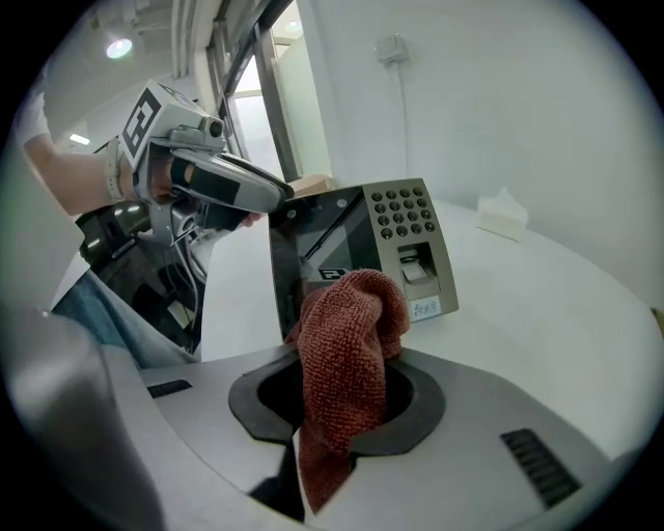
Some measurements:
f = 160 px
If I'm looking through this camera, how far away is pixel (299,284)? The camera is 0.133 m from pixel (299,284).
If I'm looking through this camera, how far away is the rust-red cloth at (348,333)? The camera is 0.058 m from the rust-red cloth at (348,333).
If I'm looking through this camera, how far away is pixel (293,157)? The camera is 1.361 m from pixel (293,157).
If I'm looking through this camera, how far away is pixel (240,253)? The camera is 0.358 m from pixel (240,253).
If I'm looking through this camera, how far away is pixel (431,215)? The camera is 0.125 m from pixel (431,215).
